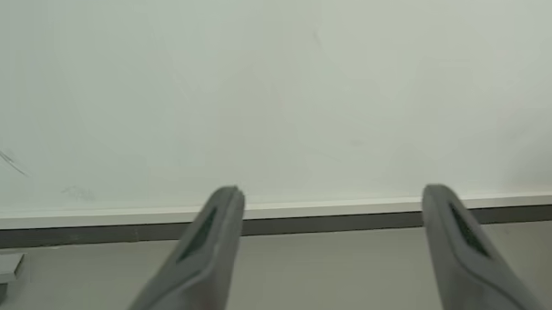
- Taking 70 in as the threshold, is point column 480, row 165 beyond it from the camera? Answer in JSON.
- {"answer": false}
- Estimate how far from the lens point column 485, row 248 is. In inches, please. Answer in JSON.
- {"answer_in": 3.2}
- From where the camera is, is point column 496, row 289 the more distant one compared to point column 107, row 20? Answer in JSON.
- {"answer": false}
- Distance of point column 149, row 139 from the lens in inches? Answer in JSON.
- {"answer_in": 28.5}
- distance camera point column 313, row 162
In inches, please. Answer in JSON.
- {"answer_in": 29.9}
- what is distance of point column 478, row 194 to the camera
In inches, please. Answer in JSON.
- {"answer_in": 32.0}
